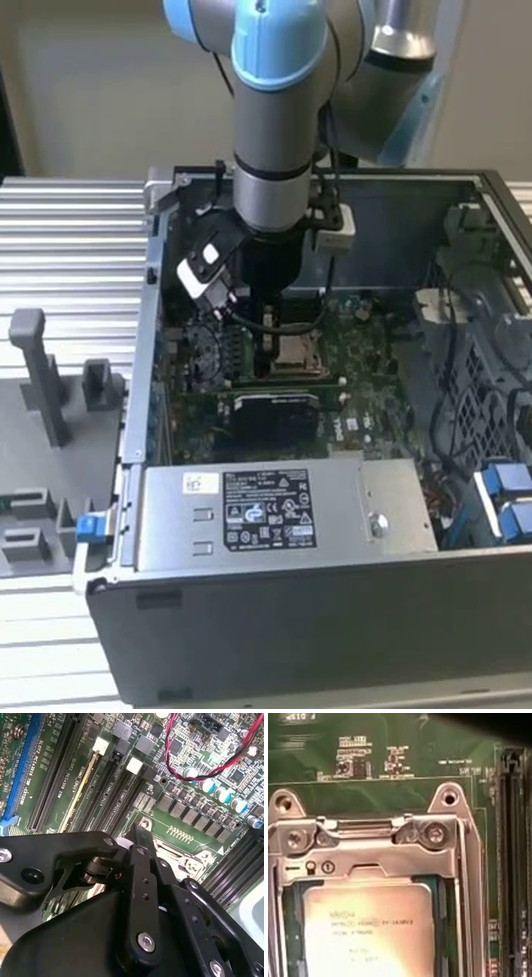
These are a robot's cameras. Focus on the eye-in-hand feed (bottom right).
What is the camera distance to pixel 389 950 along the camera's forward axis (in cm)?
15.6

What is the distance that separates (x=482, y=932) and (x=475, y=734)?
0.216ft

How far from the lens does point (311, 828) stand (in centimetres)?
16.0

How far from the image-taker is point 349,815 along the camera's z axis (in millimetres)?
163

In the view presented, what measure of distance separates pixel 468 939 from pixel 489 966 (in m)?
0.012

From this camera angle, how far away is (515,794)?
0.158 meters

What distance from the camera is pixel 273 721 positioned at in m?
0.167

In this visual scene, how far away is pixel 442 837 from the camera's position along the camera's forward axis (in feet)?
0.514

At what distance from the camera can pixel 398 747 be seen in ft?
0.536

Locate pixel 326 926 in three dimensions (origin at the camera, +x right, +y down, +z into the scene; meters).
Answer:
(-0.024, 0.027, 0.157)

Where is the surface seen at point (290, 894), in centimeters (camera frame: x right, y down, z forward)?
(-3.6, 1.7, 15.9)

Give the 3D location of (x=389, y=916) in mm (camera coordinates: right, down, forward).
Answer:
(-3, 23, 155)

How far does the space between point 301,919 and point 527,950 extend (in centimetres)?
7.6

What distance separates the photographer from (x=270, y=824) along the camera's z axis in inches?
6.45

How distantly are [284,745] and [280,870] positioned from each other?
4.2cm

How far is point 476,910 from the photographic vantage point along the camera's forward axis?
158 mm

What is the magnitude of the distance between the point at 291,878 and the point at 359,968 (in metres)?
0.037

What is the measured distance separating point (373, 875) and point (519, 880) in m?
0.048
